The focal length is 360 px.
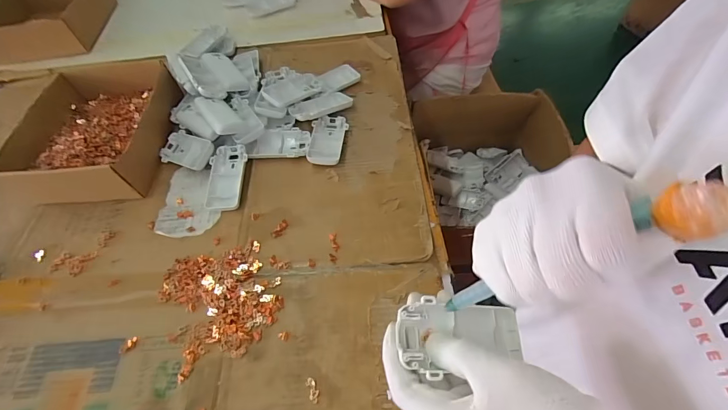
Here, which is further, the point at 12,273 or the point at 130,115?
the point at 130,115

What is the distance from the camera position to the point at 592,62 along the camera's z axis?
4.964 feet

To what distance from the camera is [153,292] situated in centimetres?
41.9

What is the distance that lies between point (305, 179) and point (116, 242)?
250 mm

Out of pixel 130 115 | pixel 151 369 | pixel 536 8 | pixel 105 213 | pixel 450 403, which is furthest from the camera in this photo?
pixel 536 8

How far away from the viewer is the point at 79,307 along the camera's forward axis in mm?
415

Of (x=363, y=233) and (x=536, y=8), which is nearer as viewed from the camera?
(x=363, y=233)

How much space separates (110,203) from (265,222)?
225 mm

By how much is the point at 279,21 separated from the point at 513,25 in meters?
1.441

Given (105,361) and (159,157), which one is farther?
(159,157)

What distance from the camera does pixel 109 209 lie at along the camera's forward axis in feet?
1.604

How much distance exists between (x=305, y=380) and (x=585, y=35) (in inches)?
70.00

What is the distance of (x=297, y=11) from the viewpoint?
27.92 inches

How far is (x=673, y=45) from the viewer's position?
0.875 ft

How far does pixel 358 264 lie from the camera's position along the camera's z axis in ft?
1.386

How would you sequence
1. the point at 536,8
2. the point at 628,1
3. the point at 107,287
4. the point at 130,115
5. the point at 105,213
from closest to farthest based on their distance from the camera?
the point at 107,287 → the point at 105,213 → the point at 130,115 → the point at 628,1 → the point at 536,8

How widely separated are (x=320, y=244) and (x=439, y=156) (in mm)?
518

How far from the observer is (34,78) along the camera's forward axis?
0.671 metres

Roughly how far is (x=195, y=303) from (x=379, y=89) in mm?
405

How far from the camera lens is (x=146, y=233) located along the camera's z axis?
465mm

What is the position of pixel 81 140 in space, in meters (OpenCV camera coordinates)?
(-0.382, -0.088, 0.494)

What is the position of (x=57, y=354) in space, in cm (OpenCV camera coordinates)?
(-32.5, 15.8, 38.6)

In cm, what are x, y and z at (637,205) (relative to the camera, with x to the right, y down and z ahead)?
(12.9, 0.0, 17.2)
